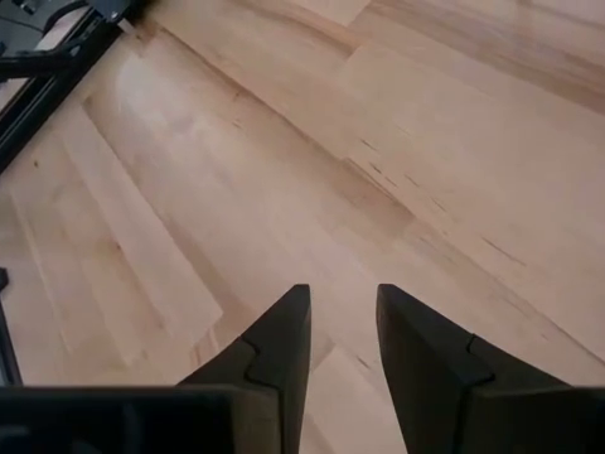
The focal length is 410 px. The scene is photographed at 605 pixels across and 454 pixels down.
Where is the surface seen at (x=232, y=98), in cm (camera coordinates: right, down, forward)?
(-6.5, -11.9, 38.2)

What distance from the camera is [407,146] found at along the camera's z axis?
11.04 inches

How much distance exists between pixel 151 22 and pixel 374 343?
0.469m

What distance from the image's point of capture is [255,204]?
32.3 cm

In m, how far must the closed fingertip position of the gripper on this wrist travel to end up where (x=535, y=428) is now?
0.065

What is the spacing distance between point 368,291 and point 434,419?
18.6cm

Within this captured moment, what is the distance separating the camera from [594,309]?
0.200m

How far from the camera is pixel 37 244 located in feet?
1.444

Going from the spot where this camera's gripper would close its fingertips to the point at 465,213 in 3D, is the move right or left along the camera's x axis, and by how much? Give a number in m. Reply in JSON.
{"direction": "right", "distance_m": 0.086}

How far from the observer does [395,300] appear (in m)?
0.094

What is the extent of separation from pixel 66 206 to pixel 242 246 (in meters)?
0.246

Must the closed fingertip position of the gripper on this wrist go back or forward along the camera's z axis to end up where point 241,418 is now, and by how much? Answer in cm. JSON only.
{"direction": "back", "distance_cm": 7.3}

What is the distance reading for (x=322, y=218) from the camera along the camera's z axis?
0.955ft

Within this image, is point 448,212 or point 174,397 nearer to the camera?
point 174,397

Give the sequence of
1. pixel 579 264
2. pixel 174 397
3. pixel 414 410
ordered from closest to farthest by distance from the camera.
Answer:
pixel 174 397 → pixel 414 410 → pixel 579 264

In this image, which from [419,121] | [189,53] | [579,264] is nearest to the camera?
[579,264]

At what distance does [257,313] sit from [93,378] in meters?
0.159

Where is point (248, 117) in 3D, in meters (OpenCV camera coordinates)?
(-0.047, -0.096, 0.362)

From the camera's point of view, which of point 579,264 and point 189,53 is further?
point 189,53

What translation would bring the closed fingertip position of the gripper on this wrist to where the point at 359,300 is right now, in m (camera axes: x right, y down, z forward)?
(0.023, 0.027, 0.148)

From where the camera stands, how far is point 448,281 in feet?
0.777

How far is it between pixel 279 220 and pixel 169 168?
142 millimetres

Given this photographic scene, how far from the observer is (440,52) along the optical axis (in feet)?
0.970

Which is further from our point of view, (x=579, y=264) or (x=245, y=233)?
(x=245, y=233)

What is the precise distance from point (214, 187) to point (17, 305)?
252 millimetres

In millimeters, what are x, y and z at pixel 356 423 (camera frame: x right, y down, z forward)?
(31, 112, 231)

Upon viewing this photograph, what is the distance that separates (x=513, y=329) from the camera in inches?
8.38
